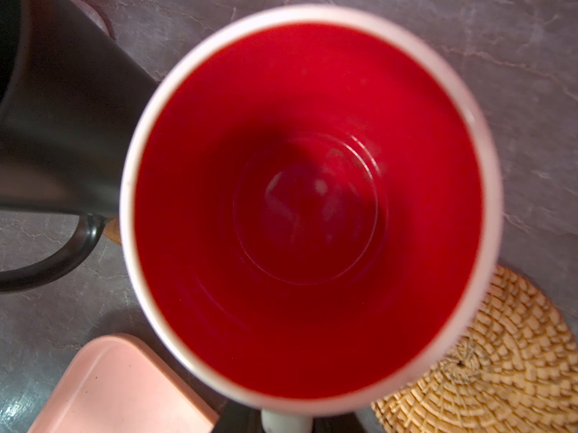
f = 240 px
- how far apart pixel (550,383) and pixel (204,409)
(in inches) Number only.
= 7.4
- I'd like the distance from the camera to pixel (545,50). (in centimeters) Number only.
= 14.5
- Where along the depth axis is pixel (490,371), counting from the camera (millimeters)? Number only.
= 133
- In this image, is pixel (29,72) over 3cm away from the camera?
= Yes
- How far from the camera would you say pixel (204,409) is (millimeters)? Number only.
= 151
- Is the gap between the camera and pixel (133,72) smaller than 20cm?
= Yes
